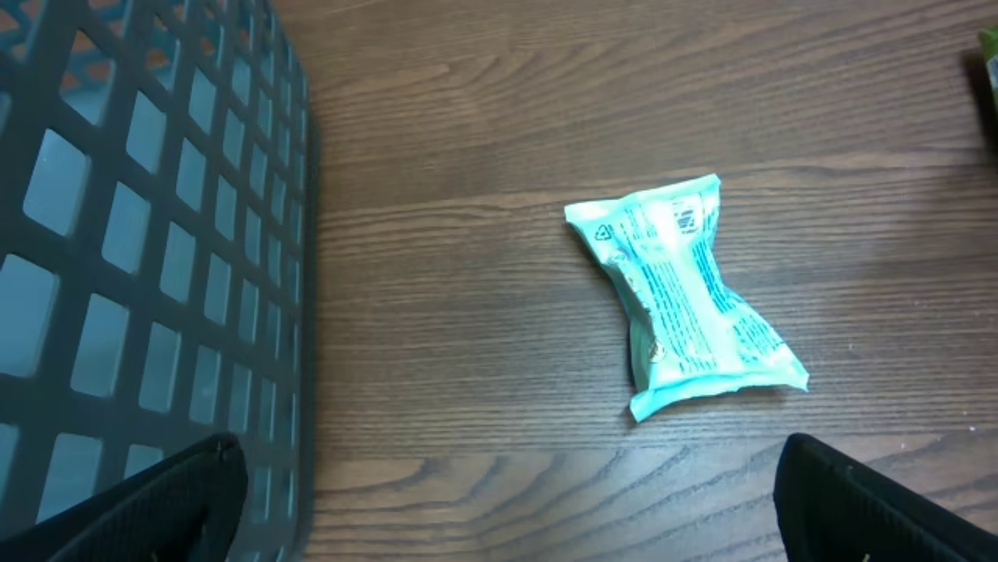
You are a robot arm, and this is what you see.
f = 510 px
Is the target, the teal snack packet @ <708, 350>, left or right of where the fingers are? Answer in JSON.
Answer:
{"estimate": "right"}
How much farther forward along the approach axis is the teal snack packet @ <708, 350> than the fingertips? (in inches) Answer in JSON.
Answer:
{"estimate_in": 5.0}
